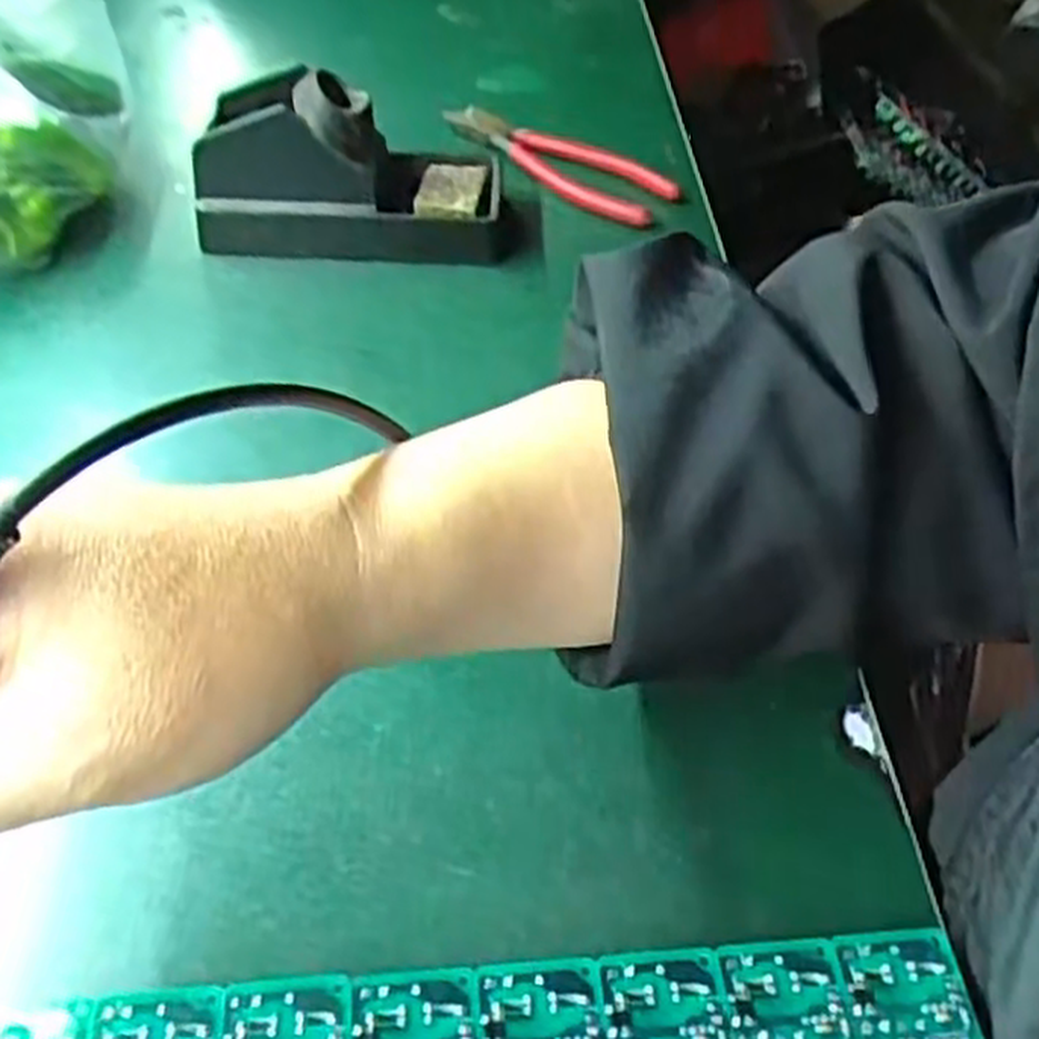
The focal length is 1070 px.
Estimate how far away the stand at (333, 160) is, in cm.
55.6
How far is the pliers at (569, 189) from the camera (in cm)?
62.9
